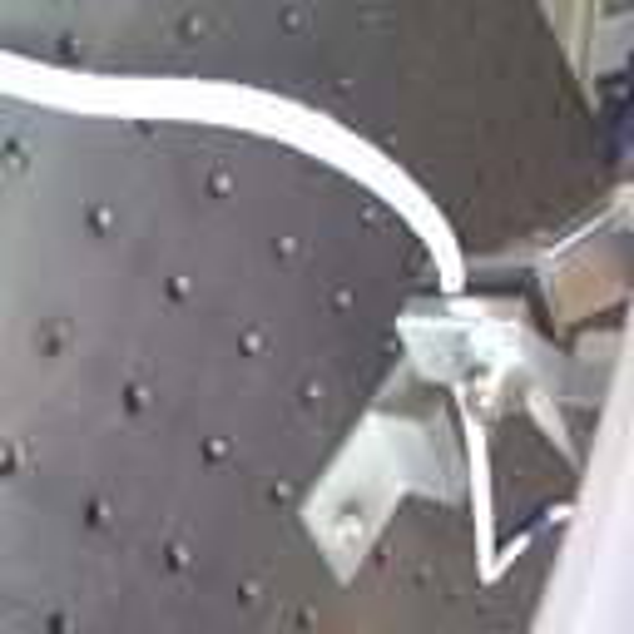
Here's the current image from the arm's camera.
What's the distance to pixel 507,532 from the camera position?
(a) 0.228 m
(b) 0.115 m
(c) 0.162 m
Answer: (a) 0.228 m
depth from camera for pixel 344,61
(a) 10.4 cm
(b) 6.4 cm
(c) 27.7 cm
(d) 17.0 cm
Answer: (d) 17.0 cm
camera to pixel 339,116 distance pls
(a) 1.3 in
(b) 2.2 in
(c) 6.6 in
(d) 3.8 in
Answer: (c) 6.6 in
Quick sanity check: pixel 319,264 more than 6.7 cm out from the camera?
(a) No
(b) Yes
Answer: (b) Yes
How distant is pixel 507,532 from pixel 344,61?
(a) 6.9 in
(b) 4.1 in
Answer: (a) 6.9 in
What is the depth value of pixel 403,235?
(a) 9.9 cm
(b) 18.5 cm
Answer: (b) 18.5 cm
